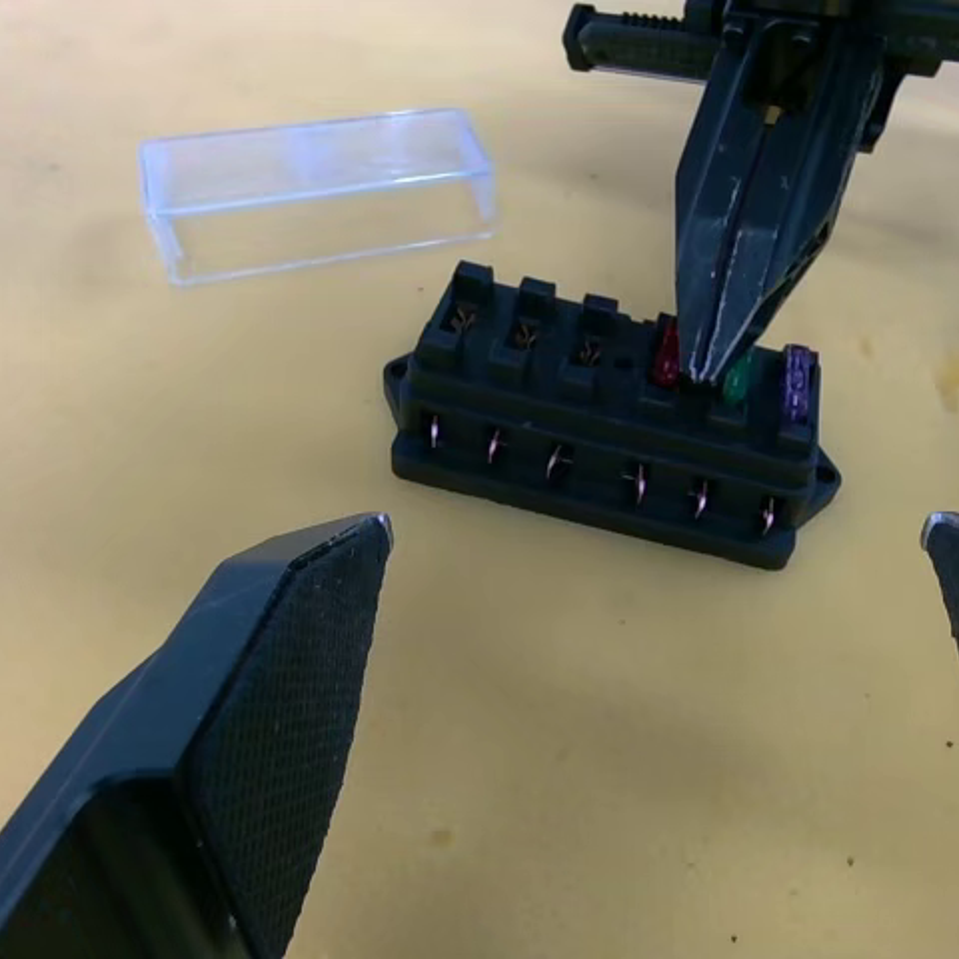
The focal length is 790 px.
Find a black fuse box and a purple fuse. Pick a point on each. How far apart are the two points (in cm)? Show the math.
Black fuse box: at (528, 404), depth ≈ 17.5 cm
Purple fuse: at (798, 360), depth ≈ 17.8 cm
Offset in the image plane ≈ 6.2 cm
Depth offset = 17.8 - 17.5 = 0.3 cm
Straight-line distance = √(offset in the image plane² + depth offset²) = √(6.2² + 0.3²) = 6.2 cm
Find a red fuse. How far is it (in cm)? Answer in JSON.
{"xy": [666, 370], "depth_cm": 17.3}
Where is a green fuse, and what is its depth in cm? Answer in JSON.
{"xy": [736, 388], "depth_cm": 17.1}
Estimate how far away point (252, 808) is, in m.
0.065
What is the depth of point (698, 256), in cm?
15.9
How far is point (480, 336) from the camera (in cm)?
18.3
